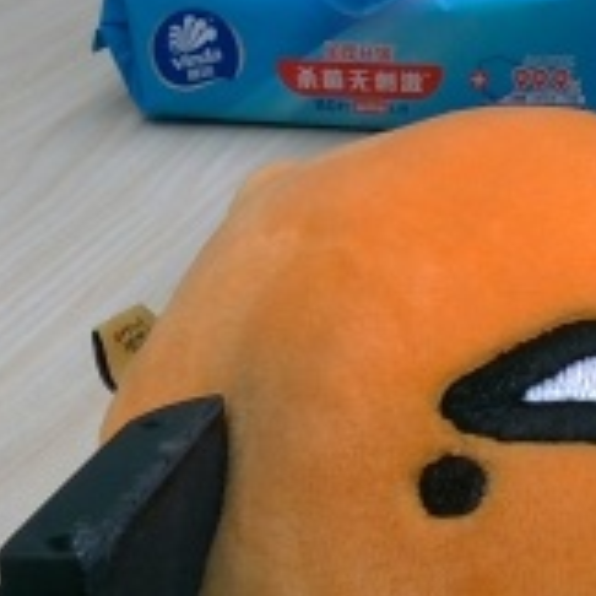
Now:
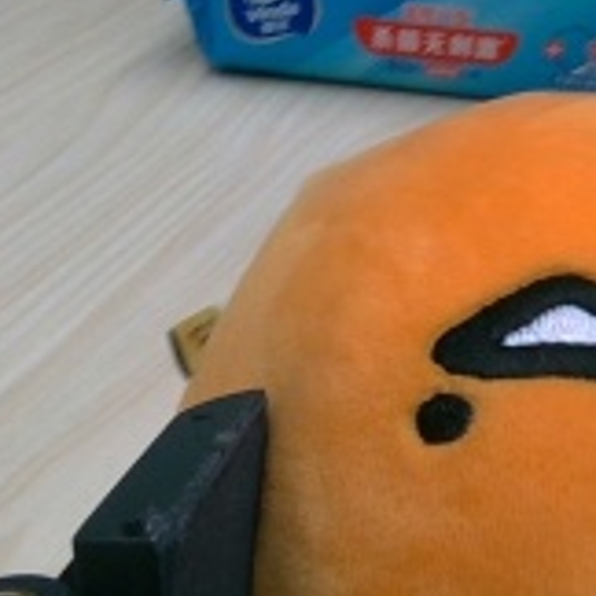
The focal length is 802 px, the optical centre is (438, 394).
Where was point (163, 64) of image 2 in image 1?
[98, 117]
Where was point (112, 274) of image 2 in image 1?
[27, 326]
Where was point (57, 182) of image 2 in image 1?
out of view
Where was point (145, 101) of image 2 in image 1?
[77, 153]
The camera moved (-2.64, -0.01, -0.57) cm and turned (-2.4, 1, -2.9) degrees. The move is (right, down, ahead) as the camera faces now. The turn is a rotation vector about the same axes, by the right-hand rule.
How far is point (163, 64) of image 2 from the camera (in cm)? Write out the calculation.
Match in image 1: (98, 117)
Lens distortion: small
Without the rotation = (98, 117) rotated by (2.4, -1, 2.9) degrees = (91, 59)
Disparity in x = 91 - 163 = -72 px
Pixels from centre = 91 - 438 = -347 px
Depth = (focal length * move right - pixels from centre * move ahead) / disparity = (802 * (-2.64) - (-347) * (-0.57)) / (-72) = (-2117.28 - 197.79) / (-72) = -2315.07 / (-72) = 32.2 cm
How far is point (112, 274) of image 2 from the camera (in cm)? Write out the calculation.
Match in image 1: (27, 326)
Lens distortion: small
Without the rotation = (27, 326) rotated by (2.4, -1, 2.9) degrees = (12, 270)
Disparity in x = 12 - 112 = -100 px
Pixels from centre = 12 - 438 = -426 px
Depth = (focal length * move right - pixels from centre * move ahead) / disparity = (802 * (-2.64) - (-426) * (-0.57)) / (-100) = (-2117.28 - 242.82) / (-100) = -2360.1 / (-100) = 23.6 cm
